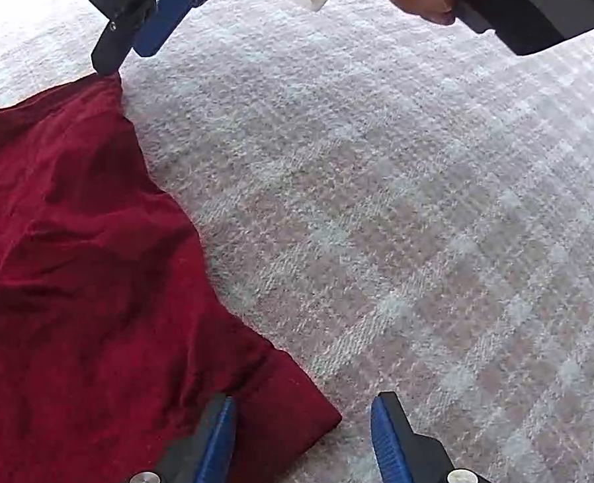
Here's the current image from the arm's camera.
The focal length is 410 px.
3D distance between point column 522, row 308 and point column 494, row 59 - 23.5cm.
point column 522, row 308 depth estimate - 17.3cm.
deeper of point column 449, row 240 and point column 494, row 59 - Point column 494, row 59.
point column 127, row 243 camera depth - 15.6cm.
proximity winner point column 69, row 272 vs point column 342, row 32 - Point column 69, row 272.
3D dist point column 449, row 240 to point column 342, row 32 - 18.5cm.
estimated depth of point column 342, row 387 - 14.6cm.
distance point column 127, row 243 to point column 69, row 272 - 2.8cm.
